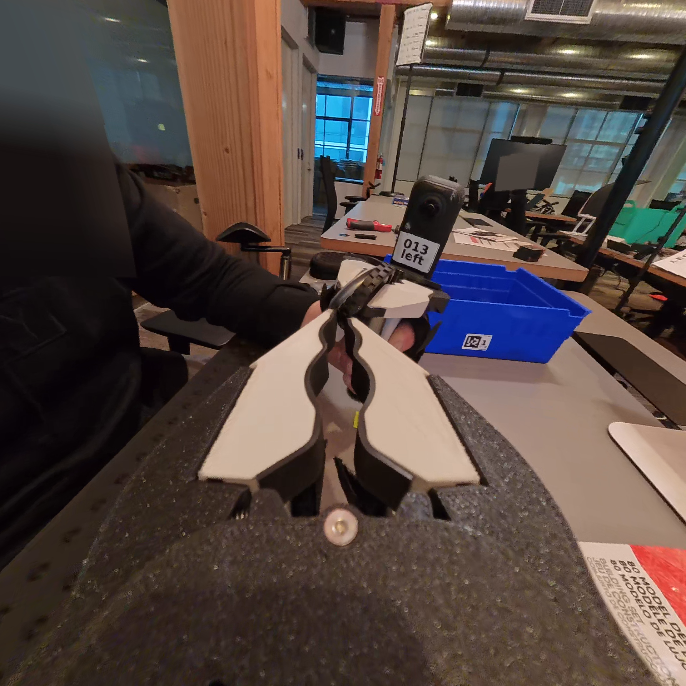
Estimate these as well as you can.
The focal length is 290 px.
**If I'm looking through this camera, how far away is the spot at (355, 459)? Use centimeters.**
I'd estimate 8.0cm.

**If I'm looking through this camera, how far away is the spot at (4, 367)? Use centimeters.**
I'd estimate 24.2cm.

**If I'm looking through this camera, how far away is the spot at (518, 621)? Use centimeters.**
I'd estimate 4.1cm.

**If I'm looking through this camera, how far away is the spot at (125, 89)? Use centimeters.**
I'd estimate 223.0cm.

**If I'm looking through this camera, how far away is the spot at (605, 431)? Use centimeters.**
I'd estimate 35.6cm.

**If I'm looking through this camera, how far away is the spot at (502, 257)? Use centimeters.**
I'd estimate 83.4cm.

